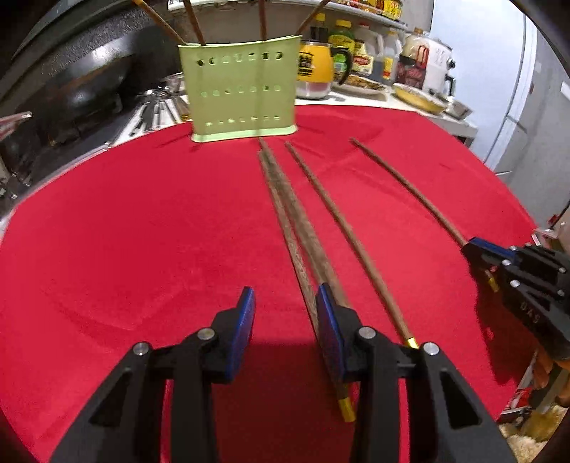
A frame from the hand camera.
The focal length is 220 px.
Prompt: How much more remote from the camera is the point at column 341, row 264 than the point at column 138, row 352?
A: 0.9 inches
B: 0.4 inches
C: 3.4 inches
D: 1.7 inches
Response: C

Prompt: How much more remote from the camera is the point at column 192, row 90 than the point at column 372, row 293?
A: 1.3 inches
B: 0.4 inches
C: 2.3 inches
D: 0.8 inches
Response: C

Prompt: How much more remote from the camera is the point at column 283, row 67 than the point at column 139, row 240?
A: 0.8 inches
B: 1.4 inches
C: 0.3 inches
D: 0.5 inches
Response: B

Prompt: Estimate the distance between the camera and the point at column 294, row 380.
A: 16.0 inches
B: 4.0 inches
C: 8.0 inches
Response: B

